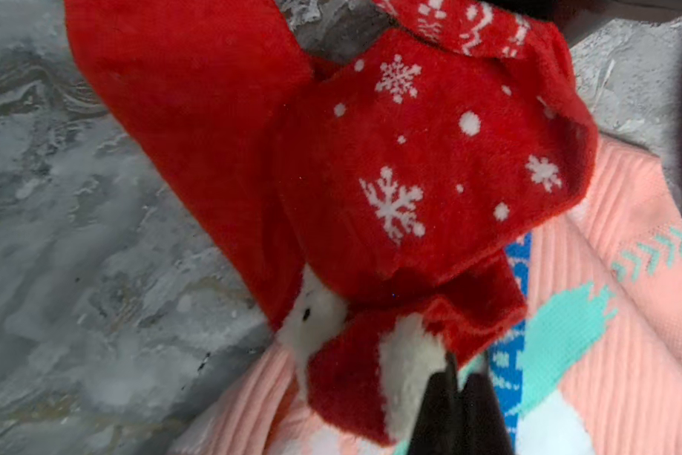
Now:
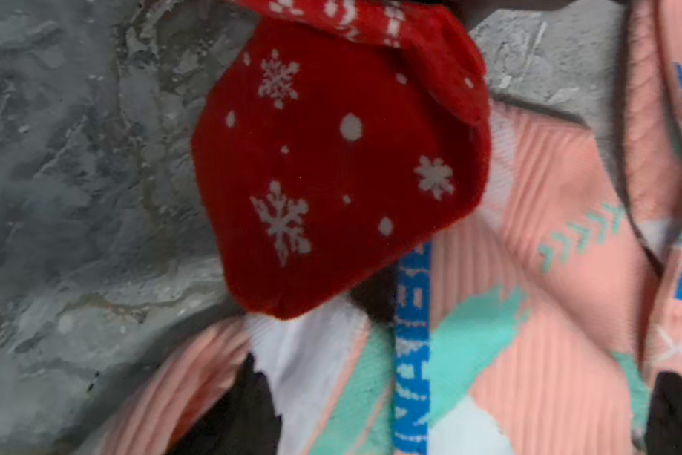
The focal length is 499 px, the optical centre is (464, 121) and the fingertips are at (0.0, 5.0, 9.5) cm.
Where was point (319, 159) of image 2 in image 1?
[435, 150]
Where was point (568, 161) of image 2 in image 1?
[639, 184]
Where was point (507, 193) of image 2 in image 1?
[586, 207]
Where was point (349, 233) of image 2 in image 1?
[461, 219]
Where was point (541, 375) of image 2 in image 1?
[624, 377]
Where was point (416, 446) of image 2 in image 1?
[506, 437]
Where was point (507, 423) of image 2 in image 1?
[591, 423]
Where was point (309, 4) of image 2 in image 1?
[454, 7]
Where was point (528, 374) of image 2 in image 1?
[613, 375]
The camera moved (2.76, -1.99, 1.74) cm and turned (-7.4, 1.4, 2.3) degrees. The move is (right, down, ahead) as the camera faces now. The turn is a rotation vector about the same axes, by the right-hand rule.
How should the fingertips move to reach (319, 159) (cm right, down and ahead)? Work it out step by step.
Match in image 1: (435, 150)
Lens distortion: small
Corrected for the turn = (435, 150) rotated by (7.4, -1.4, -2.3) degrees = (423, 87)
Parallax in x = 423 - 319 = 104 px
Pixels from centre = 423 - 464 = -41 px
Depth = (focal length * move right - pixels from centre * move ahead) / parallax = (499 * 2.76 - (-41) * 1.74) / 104 = (1377.24 - (-71.34)) / 104 = 1448.58 / 104 = 13.9 cm
Right of the camera = (x - centre x) * depth / focal length = (319 - 464) * 13.9 / 499 = -4.0 cm
Down from the camera = (y - centre y) * depth / focal length = (159 - 121) * 13.9 / 499 = 1.1 cm
Offset = (right, down, depth) - fingertips = (-4.0, 1.1, 13.9) - (0.0, 5.0, 9.5) = (-4.0, -3.9, 4.4) cm
If I closed now, would that point be between the fingertips? no
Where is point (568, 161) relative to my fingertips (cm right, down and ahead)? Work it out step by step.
Match in image 1: (639, 184)
Lens distortion: small
Corrected for the turn = (639, 184) rotated by (7.4, -1.4, -2.3) degrees = (625, 112)
Parallax in x = 625 - 568 = 57 px
Pixels from centre = 625 - 464 = 161 px
Depth = (focal length * move right - pixels from centre * move ahead) / parallax = (499 * 2.76 - 161 * 1.74) / 57 = (1377.24 - 280.14) / 57 = 1097.1 / 57 = 19.2 cm
Right of the camera = (x - centre x) * depth / focal length = (568 - 464) * 19.2 / 499 = 4.0 cm
Down from the camera = (y - centre y) * depth / focal length = (161 - 121) * 19.2 / 499 = 1.5 cm
Offset = (right, down, depth) - fingertips = (4.0, 1.5, 19.2) - (0.0, 5.0, 9.5) = (4.0, -3.5, 9.7) cm
If I closed now, would that point be between the fingertips? no
